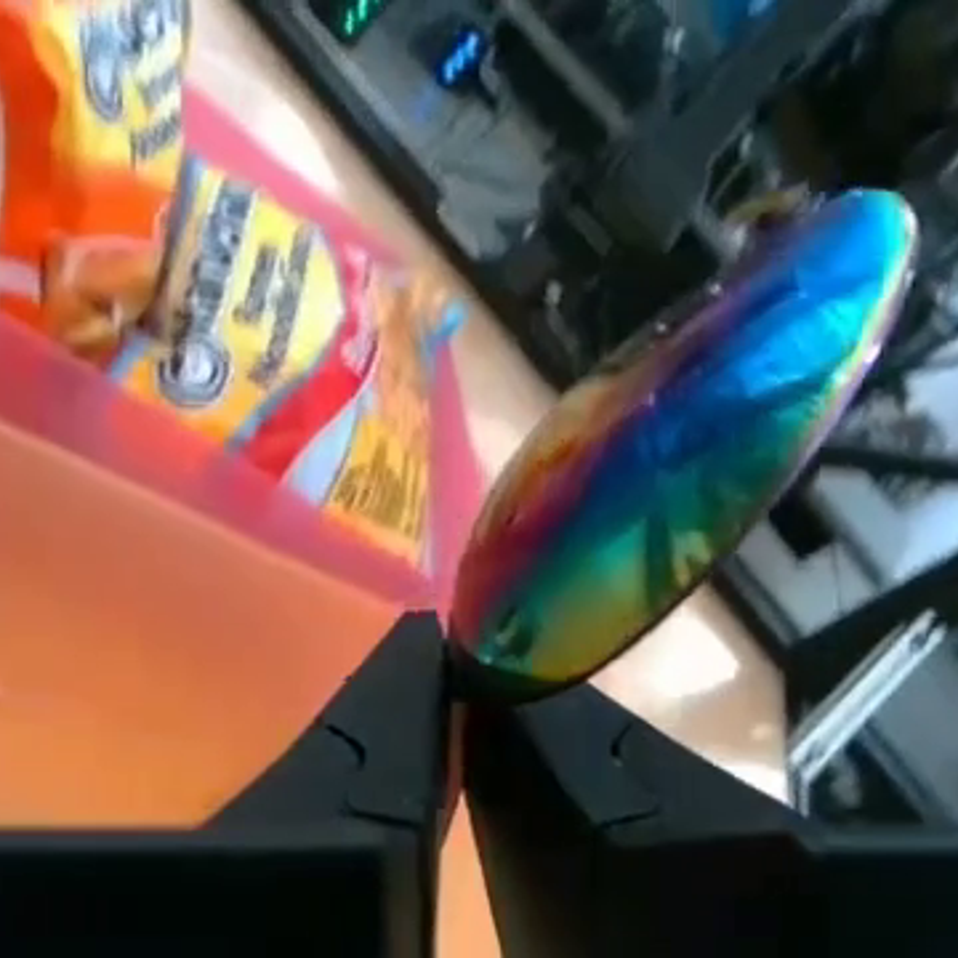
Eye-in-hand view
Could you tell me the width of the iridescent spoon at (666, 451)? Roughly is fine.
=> 2 centimeters.
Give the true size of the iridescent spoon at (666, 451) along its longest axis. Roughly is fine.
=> 6 centimeters.
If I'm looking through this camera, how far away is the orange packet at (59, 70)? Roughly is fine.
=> 19 centimeters.
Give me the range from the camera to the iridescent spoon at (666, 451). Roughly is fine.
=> 7 centimeters.
